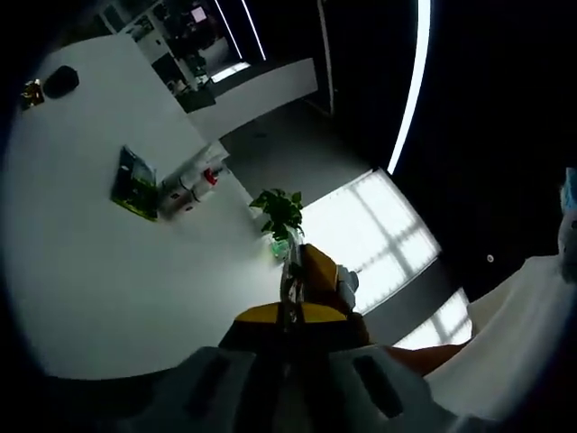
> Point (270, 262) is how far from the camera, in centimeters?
It's roughly 113.7 centimeters from the lens.
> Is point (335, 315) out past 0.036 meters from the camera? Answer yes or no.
yes
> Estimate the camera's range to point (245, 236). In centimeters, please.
92.2 centimeters or so.
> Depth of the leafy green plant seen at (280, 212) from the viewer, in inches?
Close to 48.0 inches.
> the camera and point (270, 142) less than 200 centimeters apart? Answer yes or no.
no
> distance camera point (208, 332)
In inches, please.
Roughly 11.1 inches from the viewpoint.
